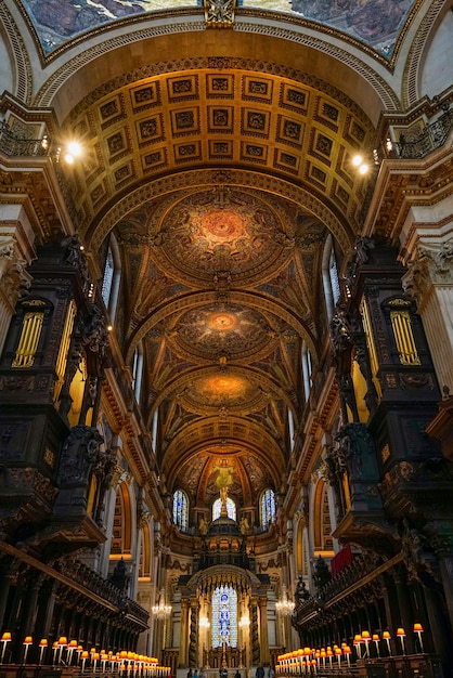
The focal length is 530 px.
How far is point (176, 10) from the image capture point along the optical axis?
47.1 ft

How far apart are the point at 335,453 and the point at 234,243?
12410mm

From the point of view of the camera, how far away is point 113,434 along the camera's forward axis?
20.7 metres

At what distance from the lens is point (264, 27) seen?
46.5 ft

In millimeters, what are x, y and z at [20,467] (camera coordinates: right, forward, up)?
(-3813, 9742, -2372)

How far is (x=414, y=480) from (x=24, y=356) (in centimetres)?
812

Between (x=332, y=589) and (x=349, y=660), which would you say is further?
(x=332, y=589)

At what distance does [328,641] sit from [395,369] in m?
13.7

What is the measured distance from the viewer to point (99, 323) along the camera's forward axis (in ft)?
44.9

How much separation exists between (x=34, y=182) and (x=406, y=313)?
28.3 feet

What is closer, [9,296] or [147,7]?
[9,296]

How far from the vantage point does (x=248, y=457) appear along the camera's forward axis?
41.6 m

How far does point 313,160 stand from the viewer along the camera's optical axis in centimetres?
1623

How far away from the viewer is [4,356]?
36.5ft

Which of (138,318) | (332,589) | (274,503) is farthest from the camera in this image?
(274,503)

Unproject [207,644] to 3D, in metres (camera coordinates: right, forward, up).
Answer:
(-1.25, 34.88, -20.24)

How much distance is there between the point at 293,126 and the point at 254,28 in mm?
2918

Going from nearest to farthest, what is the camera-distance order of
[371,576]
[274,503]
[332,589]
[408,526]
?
[408,526], [371,576], [332,589], [274,503]

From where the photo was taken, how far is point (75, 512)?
35.1 ft

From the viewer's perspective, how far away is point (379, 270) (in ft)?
40.1

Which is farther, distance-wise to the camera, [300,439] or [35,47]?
[300,439]

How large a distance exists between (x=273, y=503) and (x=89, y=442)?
30657 millimetres

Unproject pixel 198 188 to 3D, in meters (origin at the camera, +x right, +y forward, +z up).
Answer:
(-1.04, 19.94, 5.67)
